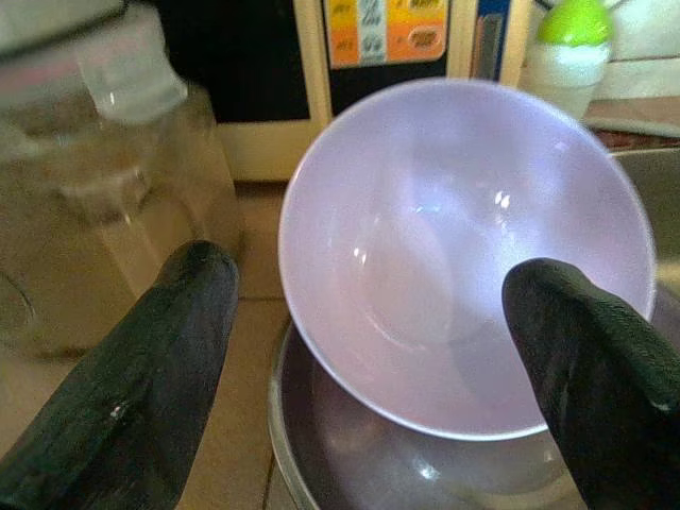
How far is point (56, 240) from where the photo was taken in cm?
16.8

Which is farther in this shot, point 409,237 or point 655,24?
point 655,24

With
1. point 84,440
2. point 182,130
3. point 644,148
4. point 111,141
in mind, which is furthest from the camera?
point 644,148

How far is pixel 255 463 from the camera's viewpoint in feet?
0.591

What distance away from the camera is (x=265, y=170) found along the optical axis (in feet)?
0.965

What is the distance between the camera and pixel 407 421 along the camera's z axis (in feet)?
0.452

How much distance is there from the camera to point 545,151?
16.7 centimetres

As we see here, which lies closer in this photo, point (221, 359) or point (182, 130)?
point (221, 359)

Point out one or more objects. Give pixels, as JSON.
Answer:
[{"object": "glass jar", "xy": [96, 202]}]

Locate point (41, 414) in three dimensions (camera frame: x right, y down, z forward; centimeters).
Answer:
(-4.0, 2.1, 5.6)

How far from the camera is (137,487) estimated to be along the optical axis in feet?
0.191

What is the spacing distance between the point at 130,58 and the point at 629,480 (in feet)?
0.630

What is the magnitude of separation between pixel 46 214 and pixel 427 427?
159 millimetres

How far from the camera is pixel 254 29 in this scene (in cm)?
23.7

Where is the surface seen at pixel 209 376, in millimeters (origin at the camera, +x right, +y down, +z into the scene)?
(-25, 23, 81)

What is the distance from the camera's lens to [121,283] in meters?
0.182

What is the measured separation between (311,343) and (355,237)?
60 mm

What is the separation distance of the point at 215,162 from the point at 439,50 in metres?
0.141
